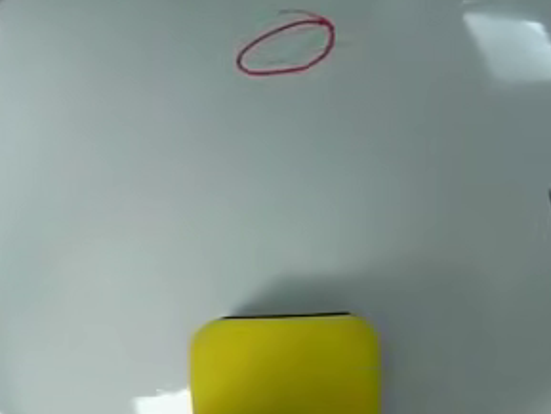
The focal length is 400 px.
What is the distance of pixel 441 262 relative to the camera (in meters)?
0.119

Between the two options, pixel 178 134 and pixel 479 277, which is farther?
pixel 178 134

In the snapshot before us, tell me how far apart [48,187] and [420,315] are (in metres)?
0.154

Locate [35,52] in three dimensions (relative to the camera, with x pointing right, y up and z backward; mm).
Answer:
(-128, 90, -179)

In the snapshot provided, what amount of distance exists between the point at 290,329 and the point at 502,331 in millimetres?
73

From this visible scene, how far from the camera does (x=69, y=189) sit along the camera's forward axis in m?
0.151

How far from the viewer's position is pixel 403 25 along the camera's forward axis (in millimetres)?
142

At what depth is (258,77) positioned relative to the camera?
146 mm

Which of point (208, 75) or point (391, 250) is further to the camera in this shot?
point (208, 75)

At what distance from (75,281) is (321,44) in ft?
0.427

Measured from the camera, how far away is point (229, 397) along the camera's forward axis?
8.6cm

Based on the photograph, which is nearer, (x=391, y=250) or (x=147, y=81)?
(x=391, y=250)

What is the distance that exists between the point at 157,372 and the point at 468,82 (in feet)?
0.502

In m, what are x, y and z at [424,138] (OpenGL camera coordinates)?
(0.050, 0.025, -0.130)

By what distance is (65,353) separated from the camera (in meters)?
0.135

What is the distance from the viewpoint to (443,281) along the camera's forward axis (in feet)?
0.386

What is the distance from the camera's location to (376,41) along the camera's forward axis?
0.142 m

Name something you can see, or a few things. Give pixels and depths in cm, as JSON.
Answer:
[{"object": "red circle", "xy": [286, 42], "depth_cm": 14.8}]
